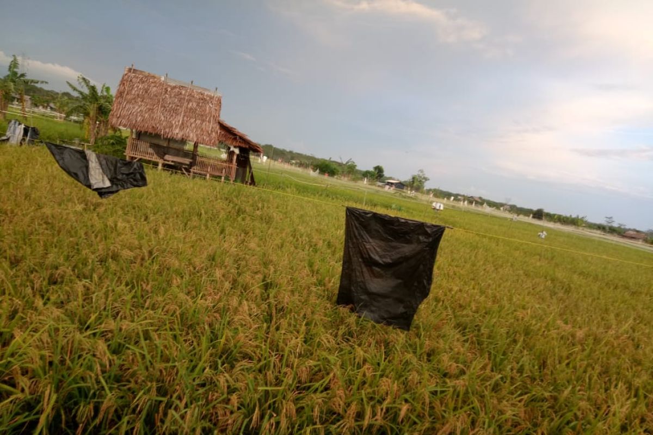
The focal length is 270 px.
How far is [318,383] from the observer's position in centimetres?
197

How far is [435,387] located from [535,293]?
421 cm

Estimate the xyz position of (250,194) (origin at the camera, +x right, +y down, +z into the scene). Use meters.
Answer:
(-2.21, -0.67, 7.88)

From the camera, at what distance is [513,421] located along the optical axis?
2188mm

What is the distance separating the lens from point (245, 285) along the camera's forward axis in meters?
3.22

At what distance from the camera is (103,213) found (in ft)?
14.5

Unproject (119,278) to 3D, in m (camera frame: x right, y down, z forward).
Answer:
(-2.20, 0.65, 2.90)

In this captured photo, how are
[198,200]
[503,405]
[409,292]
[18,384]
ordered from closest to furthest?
[18,384]
[503,405]
[409,292]
[198,200]

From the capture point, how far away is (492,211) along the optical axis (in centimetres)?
3094

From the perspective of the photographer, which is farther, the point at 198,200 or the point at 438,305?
the point at 198,200

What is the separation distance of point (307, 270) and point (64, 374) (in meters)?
2.60

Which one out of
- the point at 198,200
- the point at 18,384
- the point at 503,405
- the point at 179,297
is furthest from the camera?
the point at 198,200

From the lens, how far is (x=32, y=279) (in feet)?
8.39

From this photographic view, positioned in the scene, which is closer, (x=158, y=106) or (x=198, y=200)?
(x=198, y=200)

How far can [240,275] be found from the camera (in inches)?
135

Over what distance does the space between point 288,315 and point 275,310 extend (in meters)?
0.23

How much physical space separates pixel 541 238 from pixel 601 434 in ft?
55.0

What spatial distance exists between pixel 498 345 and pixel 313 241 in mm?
3332

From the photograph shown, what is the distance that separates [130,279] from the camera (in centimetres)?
285

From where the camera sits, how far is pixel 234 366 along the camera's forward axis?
2.18m

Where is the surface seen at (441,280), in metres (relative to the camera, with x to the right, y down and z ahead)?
(1.96, 1.07, 4.67)

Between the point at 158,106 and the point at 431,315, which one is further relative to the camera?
the point at 158,106

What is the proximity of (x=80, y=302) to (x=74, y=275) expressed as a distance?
0.63 metres
